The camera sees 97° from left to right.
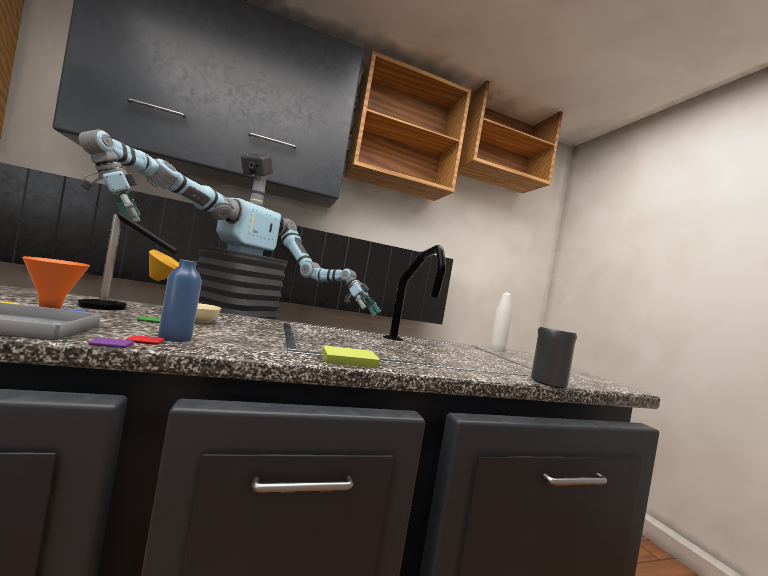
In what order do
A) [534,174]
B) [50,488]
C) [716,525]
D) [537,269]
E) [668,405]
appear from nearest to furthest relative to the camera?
[50,488]
[716,525]
[668,405]
[534,174]
[537,269]

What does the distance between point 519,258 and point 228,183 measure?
2.292 m

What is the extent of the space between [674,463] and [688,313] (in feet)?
2.806

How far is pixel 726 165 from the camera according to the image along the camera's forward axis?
1.907 m

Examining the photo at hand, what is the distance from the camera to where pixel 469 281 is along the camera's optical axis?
8.984ft

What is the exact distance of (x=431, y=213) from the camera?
260.6 cm

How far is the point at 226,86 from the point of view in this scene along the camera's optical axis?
182.2cm

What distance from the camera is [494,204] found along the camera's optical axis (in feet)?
9.095

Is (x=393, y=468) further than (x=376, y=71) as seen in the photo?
No

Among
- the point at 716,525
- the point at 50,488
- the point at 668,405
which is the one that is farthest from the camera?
the point at 668,405

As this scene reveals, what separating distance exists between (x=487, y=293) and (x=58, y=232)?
2761mm

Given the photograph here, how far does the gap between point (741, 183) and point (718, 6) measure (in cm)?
87.7

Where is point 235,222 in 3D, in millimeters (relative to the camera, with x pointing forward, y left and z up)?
(1551, 681, 301)

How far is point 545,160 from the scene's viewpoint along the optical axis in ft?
8.409

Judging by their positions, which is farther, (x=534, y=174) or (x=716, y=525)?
(x=534, y=174)

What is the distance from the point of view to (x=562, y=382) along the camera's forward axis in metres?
0.950

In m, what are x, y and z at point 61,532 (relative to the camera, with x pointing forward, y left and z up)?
(0.571, 0.544, -0.413)

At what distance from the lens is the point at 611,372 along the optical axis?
2.337m

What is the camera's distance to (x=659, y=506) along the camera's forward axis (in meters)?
1.946

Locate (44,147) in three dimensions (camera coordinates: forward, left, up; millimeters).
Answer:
(1876, 1883, 779)

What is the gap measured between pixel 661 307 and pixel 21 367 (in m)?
2.826

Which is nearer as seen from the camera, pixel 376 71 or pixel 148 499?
pixel 148 499

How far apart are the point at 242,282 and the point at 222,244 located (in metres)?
0.595
